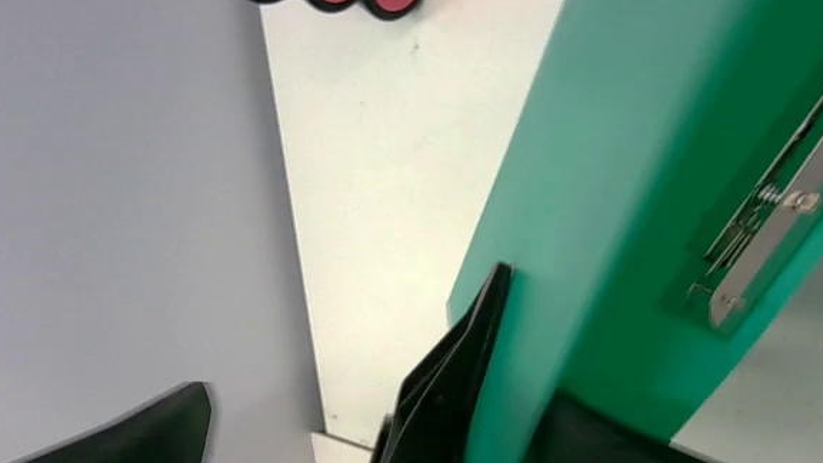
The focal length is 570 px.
The horizontal offset in the image from the tool tip to the board at x=629, y=233 is 2.0in to the right.
